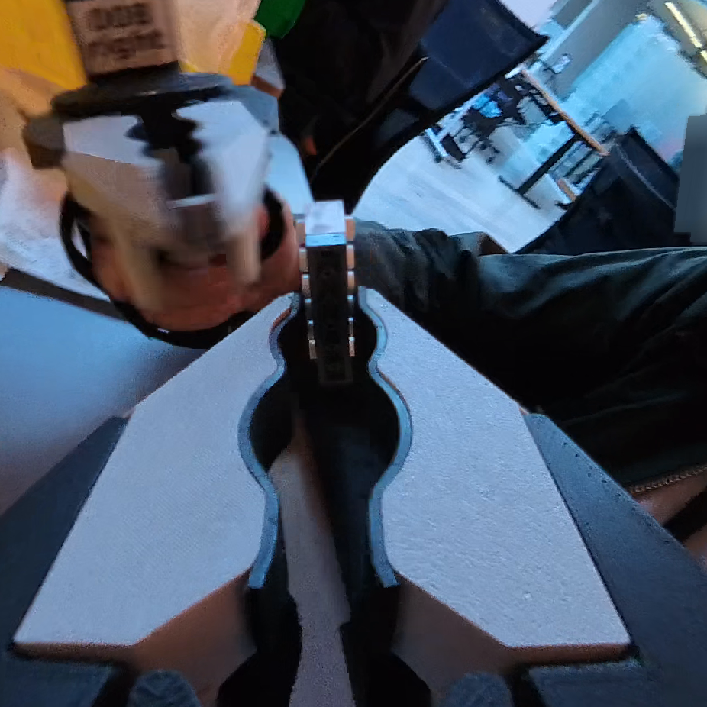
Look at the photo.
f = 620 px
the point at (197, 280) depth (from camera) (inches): 10.0
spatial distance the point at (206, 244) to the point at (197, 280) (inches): 4.1
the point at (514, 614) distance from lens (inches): 2.7
